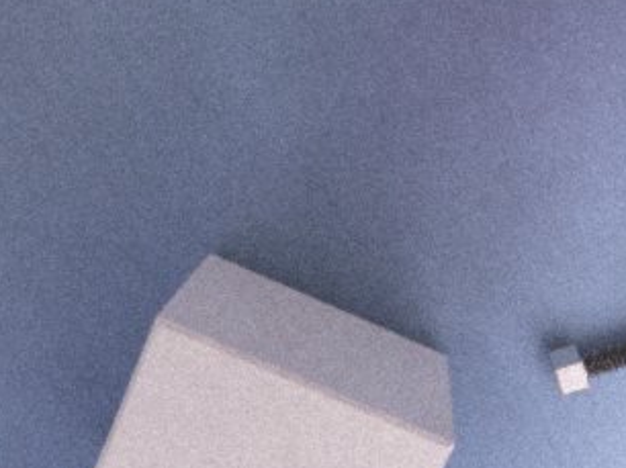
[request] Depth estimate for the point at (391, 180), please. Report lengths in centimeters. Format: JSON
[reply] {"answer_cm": 23.9}
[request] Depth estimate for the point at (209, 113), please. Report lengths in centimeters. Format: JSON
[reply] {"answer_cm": 24.0}
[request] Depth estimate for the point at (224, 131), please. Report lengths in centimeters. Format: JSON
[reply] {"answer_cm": 24.0}
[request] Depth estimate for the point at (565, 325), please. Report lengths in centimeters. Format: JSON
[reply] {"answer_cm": 24.1}
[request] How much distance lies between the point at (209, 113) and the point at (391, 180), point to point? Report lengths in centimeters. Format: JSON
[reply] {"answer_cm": 3.9}
